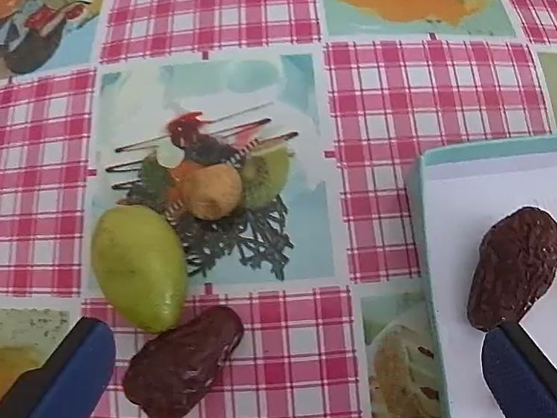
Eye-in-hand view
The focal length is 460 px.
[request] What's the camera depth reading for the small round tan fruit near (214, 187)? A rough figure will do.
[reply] Around 19 cm
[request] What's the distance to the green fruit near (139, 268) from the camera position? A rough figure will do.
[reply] Around 16 cm
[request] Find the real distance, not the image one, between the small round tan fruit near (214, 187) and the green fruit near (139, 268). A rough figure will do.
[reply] Around 5 cm
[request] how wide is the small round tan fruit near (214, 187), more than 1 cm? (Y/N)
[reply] Y
